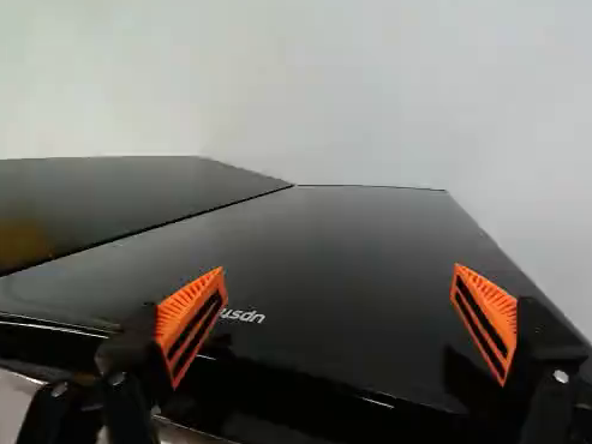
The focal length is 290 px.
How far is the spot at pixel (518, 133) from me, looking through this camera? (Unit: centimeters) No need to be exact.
67 cm.
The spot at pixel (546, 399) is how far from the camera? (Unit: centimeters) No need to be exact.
9 cm.
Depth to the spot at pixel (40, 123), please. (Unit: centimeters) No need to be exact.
133 cm.
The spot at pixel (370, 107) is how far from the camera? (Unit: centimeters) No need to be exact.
80 cm.
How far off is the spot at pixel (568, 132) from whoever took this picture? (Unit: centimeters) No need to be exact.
63 cm.
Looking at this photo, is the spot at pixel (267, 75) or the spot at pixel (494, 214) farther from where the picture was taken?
The spot at pixel (267, 75).
